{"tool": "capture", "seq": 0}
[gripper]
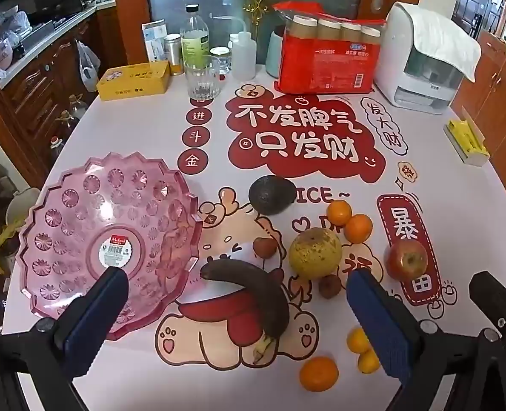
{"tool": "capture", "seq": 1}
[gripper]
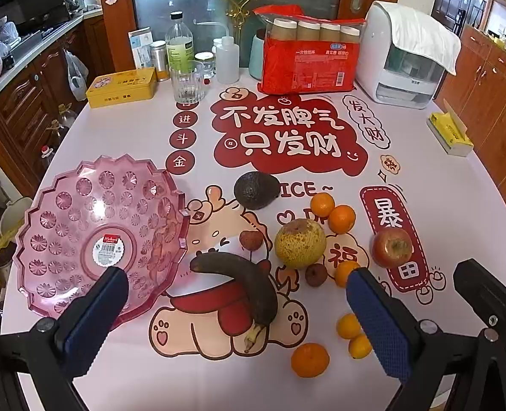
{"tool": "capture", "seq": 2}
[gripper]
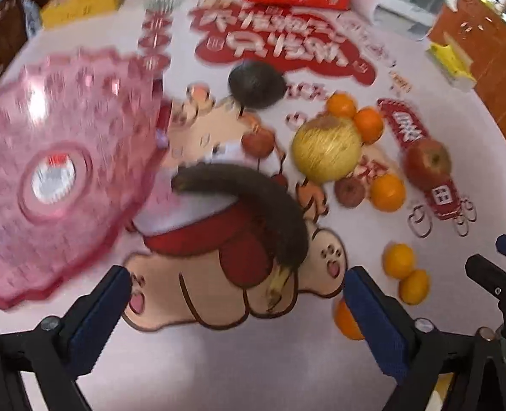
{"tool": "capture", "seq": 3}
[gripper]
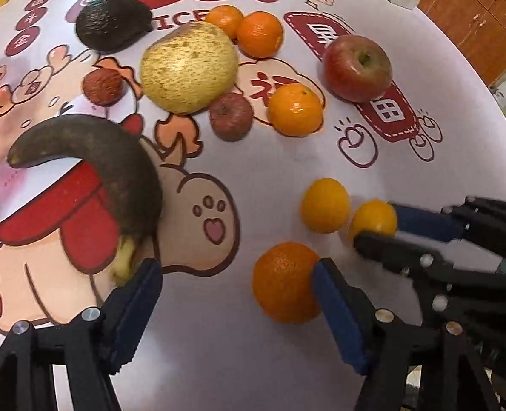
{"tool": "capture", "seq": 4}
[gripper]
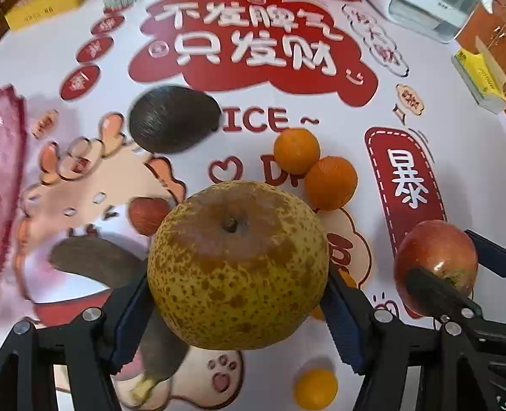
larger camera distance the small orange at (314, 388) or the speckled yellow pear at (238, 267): The small orange
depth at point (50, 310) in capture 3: 0.119 meters
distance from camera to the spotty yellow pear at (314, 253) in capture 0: 0.309 meters
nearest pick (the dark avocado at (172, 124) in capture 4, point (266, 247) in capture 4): Point (266, 247) in capture 4
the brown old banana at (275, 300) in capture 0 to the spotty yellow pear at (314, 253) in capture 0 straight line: 0.075 meters
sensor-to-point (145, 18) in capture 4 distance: 0.290 meters
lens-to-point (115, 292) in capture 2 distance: 0.092 meters
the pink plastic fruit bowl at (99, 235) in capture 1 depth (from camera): 0.360 meters
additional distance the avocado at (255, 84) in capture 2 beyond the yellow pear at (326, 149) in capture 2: 0.035 meters
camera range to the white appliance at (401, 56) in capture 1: 0.520 meters
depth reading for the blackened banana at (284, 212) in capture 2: 0.214 meters
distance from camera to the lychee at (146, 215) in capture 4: 0.175 meters
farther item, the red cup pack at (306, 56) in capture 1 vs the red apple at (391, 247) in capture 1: The red cup pack
